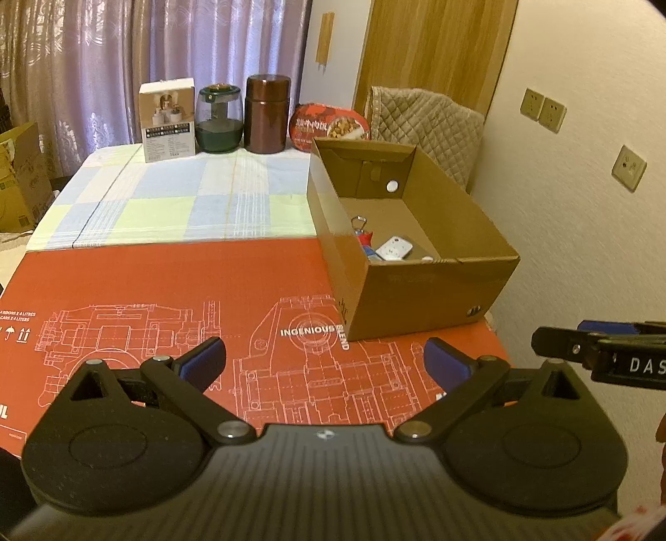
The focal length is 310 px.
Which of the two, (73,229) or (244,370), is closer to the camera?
(244,370)

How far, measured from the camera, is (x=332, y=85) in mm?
950

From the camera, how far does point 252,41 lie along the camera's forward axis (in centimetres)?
117.9

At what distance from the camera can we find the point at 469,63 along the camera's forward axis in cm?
75.5

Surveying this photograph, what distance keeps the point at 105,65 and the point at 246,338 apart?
5.362 feet

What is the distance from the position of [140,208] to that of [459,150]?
91.0 centimetres

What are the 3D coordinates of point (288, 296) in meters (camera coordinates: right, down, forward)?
(-0.051, 0.042, 0.417)

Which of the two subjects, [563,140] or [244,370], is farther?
[563,140]

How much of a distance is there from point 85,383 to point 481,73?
1135mm

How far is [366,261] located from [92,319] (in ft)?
1.186

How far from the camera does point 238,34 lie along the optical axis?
1.146 m

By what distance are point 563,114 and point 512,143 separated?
0.752 ft

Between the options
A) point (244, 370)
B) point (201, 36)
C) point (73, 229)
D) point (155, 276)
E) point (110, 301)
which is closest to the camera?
point (244, 370)

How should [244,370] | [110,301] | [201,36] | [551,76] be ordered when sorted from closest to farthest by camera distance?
[244,370], [110,301], [551,76], [201,36]

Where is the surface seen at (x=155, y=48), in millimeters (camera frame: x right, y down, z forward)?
(-827, -1049, 1067)

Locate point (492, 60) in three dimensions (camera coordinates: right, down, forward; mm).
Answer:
(547, -674, 750)

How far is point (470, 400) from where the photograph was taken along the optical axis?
0.069 metres

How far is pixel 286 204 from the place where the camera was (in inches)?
22.76

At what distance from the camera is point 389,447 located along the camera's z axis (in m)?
0.054

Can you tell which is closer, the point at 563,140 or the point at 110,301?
the point at 110,301

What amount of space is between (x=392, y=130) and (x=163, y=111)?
23.94 inches

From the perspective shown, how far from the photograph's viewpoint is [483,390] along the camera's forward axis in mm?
72

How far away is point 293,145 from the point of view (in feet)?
2.593
